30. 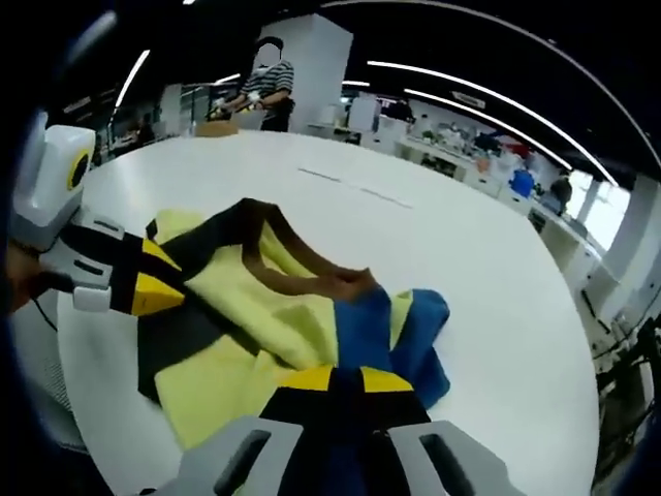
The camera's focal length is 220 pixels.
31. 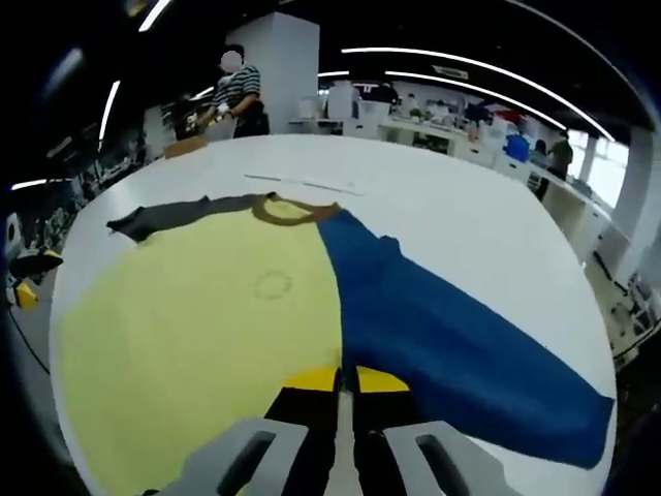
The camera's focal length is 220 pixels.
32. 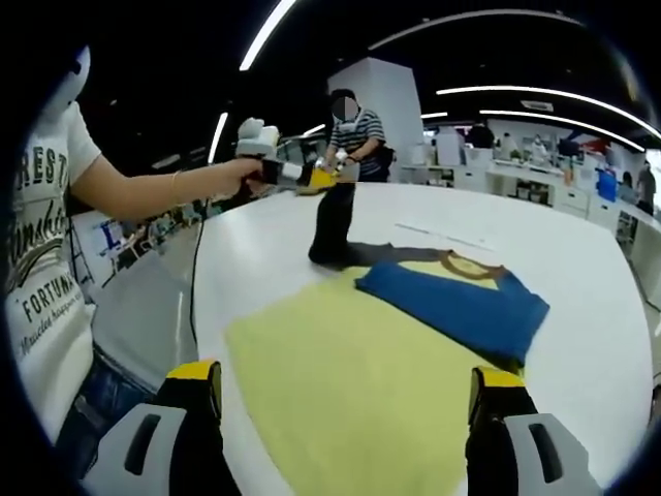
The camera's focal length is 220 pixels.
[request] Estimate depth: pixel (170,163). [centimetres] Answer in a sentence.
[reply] The camera is 369.8 cm from pixel (170,163).
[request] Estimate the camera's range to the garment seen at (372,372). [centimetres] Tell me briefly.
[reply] Around 22.1 cm.
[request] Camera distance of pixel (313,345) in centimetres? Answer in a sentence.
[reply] Its depth is about 27.2 cm.
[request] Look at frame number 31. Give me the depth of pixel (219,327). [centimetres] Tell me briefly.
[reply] About 15.3 cm from the camera.
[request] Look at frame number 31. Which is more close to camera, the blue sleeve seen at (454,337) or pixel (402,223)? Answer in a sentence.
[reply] The blue sleeve seen at (454,337) is nearer.
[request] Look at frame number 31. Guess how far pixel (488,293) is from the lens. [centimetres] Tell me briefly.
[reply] Roughly 18.8 cm.
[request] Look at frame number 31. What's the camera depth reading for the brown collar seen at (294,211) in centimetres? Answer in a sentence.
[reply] It's about 28.6 cm away.
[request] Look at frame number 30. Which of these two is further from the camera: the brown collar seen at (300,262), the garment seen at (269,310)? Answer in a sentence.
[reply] The brown collar, it's more distant.
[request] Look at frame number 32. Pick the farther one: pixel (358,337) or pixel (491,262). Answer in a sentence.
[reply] Pixel (491,262) lies farther out.
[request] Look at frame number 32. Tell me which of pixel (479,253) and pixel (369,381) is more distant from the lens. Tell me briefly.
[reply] Probably pixel (479,253).
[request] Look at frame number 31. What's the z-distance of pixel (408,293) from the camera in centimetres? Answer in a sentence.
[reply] Its depth is about 18.2 cm.
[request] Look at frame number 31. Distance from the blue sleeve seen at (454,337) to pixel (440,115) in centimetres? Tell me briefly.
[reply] About 574.0 cm, straight-line.
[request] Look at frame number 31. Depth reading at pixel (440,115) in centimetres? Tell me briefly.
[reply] 394.2 cm or so.
